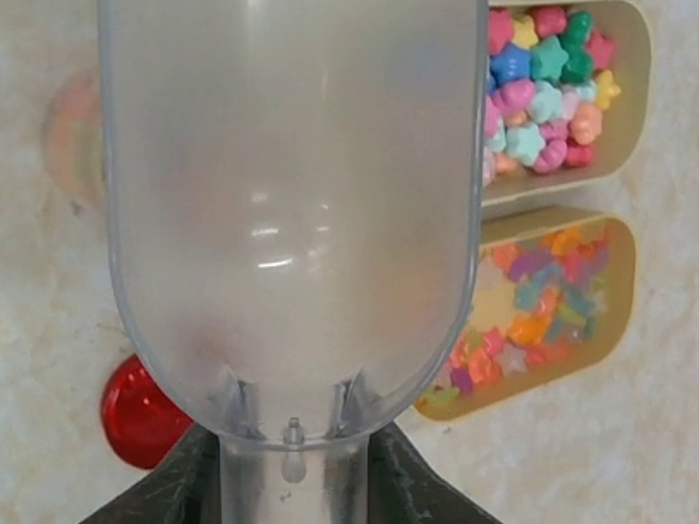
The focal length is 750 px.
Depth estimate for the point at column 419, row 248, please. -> 4.8 inches
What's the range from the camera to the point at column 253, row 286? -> 4.5 inches
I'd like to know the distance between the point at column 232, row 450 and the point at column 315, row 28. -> 2.6 inches
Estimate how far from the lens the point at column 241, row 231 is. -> 4.4 inches
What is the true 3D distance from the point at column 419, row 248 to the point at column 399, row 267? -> 0.2 inches
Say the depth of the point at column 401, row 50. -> 4.5 inches
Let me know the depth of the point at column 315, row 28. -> 4.3 inches
